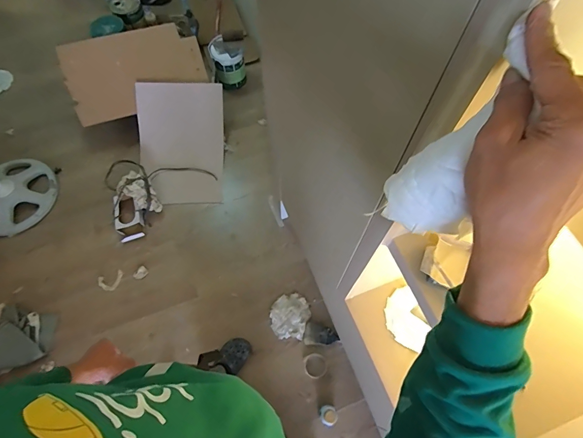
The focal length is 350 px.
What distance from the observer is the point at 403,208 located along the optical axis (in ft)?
0.96

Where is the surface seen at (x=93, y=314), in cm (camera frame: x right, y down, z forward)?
(-85.2, 40.8, 150.1)

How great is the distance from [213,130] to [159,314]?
0.91m

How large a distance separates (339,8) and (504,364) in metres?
0.83

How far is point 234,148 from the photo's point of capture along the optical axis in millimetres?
1863

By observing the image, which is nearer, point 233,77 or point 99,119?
point 99,119

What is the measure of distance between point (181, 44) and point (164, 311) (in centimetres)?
134.2

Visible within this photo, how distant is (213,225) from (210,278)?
25.4 centimetres

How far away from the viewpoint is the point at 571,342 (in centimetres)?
57.7

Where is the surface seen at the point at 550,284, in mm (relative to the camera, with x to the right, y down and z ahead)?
(426, 107, 598)

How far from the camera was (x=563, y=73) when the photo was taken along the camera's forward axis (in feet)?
0.68

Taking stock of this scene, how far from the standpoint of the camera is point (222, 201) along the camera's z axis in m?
1.71

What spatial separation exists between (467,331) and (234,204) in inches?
59.80

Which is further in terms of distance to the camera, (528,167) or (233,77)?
(233,77)

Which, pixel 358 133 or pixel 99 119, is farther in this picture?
pixel 99 119

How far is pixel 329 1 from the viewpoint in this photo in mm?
825

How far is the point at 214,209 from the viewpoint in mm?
1691

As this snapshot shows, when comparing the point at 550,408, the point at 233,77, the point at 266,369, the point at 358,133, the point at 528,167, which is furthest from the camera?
the point at 233,77

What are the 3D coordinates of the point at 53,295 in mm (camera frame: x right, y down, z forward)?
(-1037, 334, 1517)

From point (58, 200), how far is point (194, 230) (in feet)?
2.30

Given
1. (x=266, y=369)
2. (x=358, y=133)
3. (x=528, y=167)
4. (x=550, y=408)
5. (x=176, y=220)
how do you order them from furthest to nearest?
1. (x=176, y=220)
2. (x=266, y=369)
3. (x=358, y=133)
4. (x=550, y=408)
5. (x=528, y=167)

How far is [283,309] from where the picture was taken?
150.8 centimetres

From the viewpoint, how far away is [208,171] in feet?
5.80
